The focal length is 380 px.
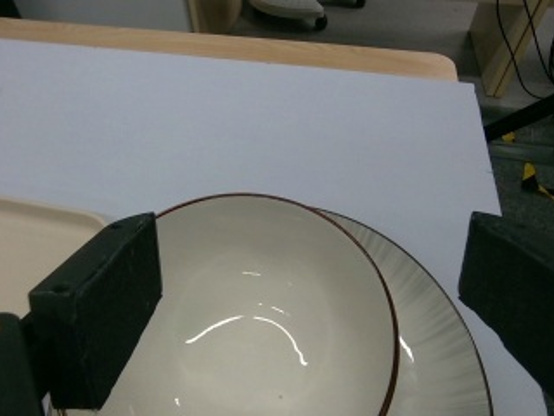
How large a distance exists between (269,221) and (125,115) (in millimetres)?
225

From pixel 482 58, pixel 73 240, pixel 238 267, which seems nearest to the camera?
pixel 238 267

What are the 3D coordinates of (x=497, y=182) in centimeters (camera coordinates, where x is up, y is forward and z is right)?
(7.4, 109.9, 64.8)

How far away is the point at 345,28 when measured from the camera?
66.68 inches

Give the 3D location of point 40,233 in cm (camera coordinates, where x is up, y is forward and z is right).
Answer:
(-1.6, 24.1, -15.2)

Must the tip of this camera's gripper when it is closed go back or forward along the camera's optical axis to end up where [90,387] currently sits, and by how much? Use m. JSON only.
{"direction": "back", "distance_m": 0.047}

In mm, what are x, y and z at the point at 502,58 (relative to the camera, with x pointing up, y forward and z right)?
(506, 1261, 763)

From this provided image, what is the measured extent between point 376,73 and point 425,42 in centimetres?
145.5

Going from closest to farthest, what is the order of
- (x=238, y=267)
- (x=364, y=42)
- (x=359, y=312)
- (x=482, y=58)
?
(x=359, y=312) < (x=238, y=267) < (x=482, y=58) < (x=364, y=42)

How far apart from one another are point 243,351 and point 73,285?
0.436 ft

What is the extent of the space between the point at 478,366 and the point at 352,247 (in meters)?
0.081

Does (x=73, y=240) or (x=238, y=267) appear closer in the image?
(x=238, y=267)

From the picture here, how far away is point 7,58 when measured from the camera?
40.5 cm

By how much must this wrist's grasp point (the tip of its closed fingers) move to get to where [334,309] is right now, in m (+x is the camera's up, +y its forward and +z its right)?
(-0.038, 0.054, 0.017)

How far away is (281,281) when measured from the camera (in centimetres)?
17.9

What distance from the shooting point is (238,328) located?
186 millimetres

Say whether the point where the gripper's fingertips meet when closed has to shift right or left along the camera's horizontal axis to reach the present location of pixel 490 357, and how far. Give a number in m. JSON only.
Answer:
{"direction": "right", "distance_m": 0.100}

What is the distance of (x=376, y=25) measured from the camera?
1715 mm

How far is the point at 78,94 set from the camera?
0.353 meters

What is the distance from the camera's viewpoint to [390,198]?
0.256 metres

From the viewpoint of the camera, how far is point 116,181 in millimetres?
273

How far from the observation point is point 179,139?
0.995 feet

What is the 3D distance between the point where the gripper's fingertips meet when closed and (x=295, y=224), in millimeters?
51

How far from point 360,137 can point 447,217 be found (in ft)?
0.306

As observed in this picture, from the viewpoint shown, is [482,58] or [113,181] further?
[482,58]

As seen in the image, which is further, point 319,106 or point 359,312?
point 319,106

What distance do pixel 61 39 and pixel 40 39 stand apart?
0.027 metres
